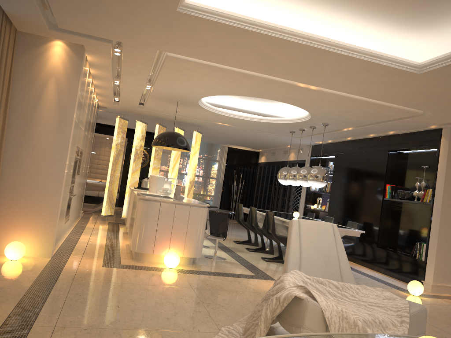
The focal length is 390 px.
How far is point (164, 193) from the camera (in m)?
6.82
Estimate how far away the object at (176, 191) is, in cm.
594.1
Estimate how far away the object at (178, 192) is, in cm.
583.8
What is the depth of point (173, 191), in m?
5.99
